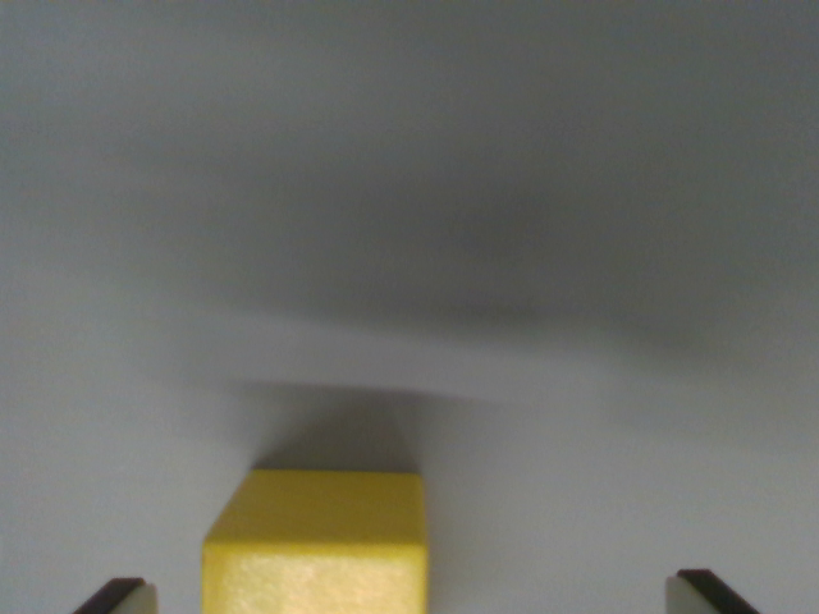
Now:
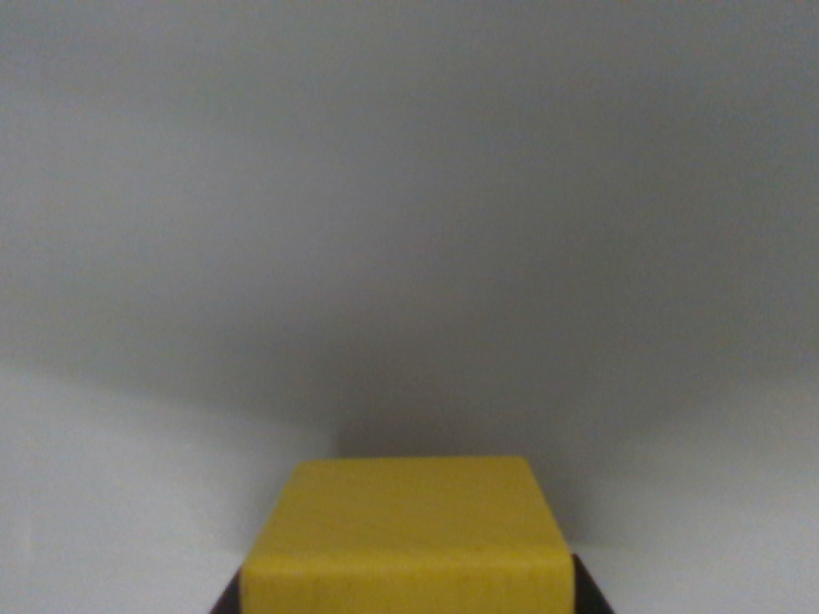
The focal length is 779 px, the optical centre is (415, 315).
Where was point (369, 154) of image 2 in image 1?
[256, 241]
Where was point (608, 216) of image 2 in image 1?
[443, 284]
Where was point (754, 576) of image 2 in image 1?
[571, 559]
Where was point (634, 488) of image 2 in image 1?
[473, 492]
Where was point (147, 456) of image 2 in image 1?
[92, 478]
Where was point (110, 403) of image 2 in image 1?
[62, 438]
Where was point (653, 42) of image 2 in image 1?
[469, 153]
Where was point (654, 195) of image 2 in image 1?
[477, 267]
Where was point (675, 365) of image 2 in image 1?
[500, 396]
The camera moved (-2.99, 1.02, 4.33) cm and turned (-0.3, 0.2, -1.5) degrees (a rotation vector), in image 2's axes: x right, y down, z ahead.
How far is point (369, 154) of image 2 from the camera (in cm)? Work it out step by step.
In image 1: (256, 241)
Lens distortion: small
With the camera's turn undone = (256, 241) rotated by (0.3, -0.2, 1.5) degrees = (255, 233)
Disparity in x = 255 - 369 = -114 px
Pixels from centre = 255 - 415 = -160 px
Depth = (focal length × move right - pixels from centre × move ahead) / disparity = (779 × (-2.99) - (-160) × 4.33) / (-114) = (-2329.21 - (-692.8)) / (-114) = -1636.41 / (-114) = 14.4 cm
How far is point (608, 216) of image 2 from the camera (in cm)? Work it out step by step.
In image 1: (443, 284)
Lens distortion: small
With the camera's turn undone = (443, 284) rotated by (0.3, -0.2, 1.5) degrees = (441, 281)
Disparity in x = 441 - 608 = -167 px
Pixels from centre = 441 - 415 = 26 px
Depth = (focal length × move right - pixels from centre × move ahead) / disparity = (779 × (-2.99) - 26 × 4.33) / (-167) = (-2329.21 - 112.58) / (-167) = -2441.79 / (-167) = 14.6 cm
